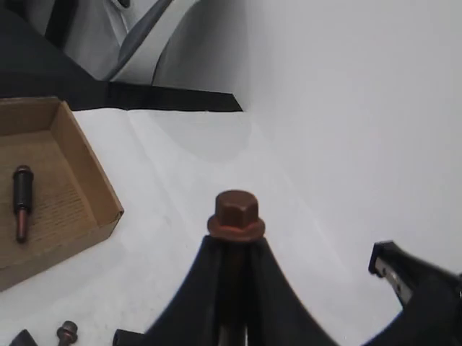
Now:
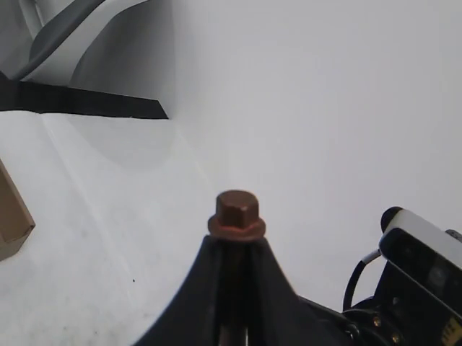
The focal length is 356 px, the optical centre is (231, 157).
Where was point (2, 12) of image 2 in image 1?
[92, 22]
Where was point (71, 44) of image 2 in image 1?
[151, 43]
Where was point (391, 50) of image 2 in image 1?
out of view
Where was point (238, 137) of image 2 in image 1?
[315, 125]
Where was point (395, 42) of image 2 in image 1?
out of view
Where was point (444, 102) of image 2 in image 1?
out of view
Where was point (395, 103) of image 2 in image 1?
out of view
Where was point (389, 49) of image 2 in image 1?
out of view
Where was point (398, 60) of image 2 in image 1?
out of view
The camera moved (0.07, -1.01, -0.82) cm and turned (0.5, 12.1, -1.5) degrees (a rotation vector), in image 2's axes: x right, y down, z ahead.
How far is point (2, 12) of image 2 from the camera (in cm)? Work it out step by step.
In image 1: (92, 22)
Lens distortion: small
With the camera's turn undone = (92, 22) rotated by (-0.5, -12.1, 1.5) degrees = (1, 5)
Disparity in y = 5 − 12 = -7 px, too small to triangulate
Depth ≈ 74.4 cm
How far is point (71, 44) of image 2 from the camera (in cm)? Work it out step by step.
In image 1: (151, 43)
Lens distortion: small
With the camera's turn undone = (151, 43) rotated by (-0.5, -12.1, 1.5) degrees = (70, 35)
Disparity in y = 35 − 44 = -9 px, too small to triangulate
Depth ≈ 46.8 cm
